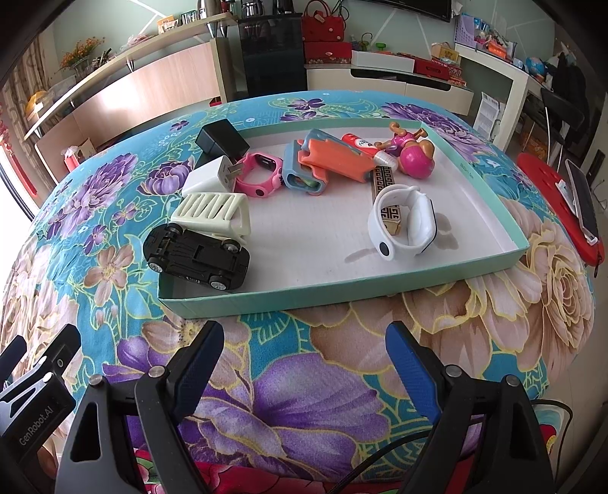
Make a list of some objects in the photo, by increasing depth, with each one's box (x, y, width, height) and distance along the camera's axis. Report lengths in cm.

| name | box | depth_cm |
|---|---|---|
| black toy car | [143, 223, 107, 68] | 14.0 |
| white smart watch | [368, 184, 69, 76] | 14.9 |
| white power adapter | [181, 155, 63, 41] | 17.8 |
| orange plastic toy | [298, 139, 78, 44] | 18.8 |
| pink doll | [375, 122, 60, 57] | 19.4 |
| black cube | [196, 119, 54, 44] | 21.8 |
| pink wristband | [235, 152, 48, 46] | 21.8 |

